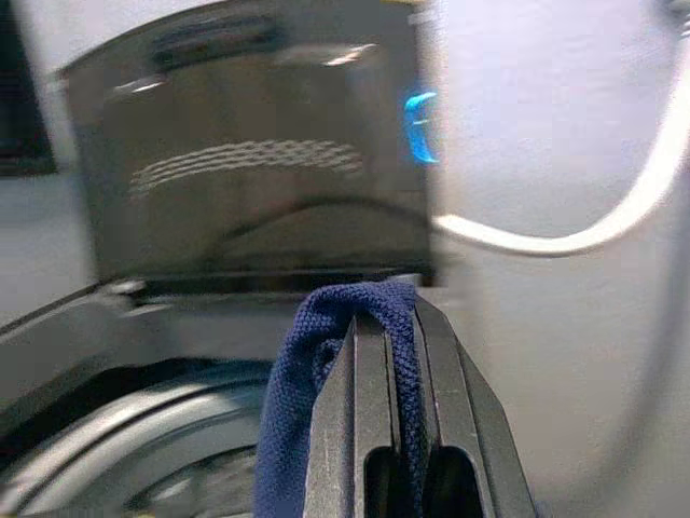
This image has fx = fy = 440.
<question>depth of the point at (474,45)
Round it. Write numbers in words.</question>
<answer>Fifty-two centimetres</answer>
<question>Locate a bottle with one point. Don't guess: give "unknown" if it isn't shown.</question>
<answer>unknown</answer>
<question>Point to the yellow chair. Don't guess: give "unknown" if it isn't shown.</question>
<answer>unknown</answer>
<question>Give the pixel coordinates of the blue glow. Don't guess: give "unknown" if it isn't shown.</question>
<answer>(418,126)</answer>
